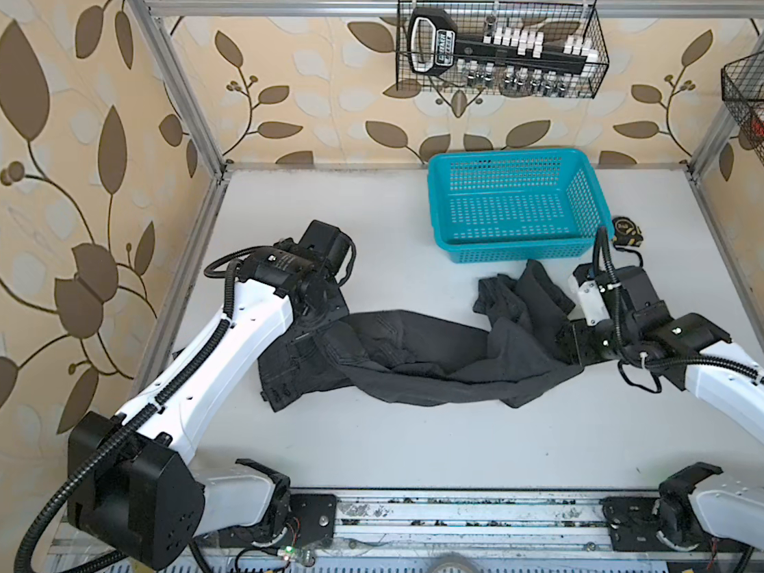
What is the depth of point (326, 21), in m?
0.978
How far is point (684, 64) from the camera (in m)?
1.053
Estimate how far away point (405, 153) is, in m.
1.229
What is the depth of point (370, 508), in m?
0.773
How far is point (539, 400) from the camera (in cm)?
83.4
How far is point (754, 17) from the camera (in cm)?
97.4
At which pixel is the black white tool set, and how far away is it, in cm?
(435, 46), 86.5 cm
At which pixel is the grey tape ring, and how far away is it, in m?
(454, 556), 0.735 m
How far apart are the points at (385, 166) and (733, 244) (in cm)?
82.7
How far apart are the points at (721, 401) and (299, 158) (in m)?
0.999
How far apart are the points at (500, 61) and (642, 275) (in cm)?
43.8
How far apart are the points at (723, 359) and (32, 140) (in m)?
0.915
